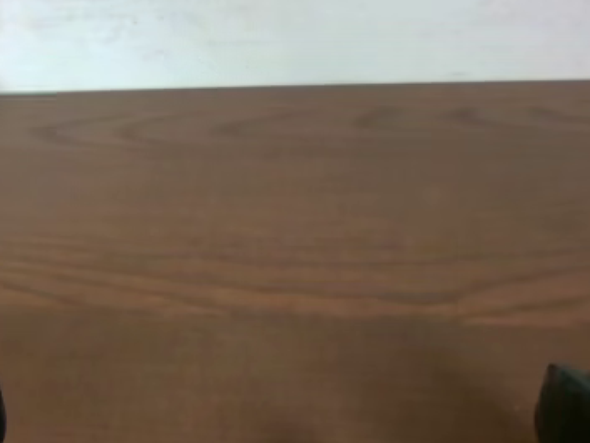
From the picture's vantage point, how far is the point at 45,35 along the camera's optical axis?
60.6 centimetres

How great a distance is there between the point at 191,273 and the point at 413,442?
177 millimetres

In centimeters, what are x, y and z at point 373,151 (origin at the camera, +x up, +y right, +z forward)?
(6.2, 6.8, 48.0)

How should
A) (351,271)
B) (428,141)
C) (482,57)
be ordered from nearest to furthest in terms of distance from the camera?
(351,271), (428,141), (482,57)

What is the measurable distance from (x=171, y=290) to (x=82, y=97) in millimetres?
365

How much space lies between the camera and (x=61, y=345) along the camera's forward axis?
0.317 metres

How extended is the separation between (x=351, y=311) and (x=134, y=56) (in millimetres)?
431

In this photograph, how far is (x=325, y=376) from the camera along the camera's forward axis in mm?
292

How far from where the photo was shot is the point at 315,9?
0.561 m

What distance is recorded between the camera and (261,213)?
416 mm

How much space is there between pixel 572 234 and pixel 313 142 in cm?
22.6

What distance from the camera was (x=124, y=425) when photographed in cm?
27.3

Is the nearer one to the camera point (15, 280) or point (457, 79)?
point (15, 280)

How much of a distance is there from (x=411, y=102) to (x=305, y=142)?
0.132m

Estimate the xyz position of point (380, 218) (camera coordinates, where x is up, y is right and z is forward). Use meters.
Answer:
(0.003, 0.062, 0.403)

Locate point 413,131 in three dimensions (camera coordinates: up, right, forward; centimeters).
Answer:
(8.4, 10.9, 50.7)

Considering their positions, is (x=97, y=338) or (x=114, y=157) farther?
(x=114, y=157)

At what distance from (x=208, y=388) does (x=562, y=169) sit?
32.8 centimetres

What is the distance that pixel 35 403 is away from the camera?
0.936 feet

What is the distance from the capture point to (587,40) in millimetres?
555

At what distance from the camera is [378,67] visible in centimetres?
59.2

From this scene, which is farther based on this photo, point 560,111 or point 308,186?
point 560,111

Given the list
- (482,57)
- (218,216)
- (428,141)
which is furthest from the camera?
(482,57)
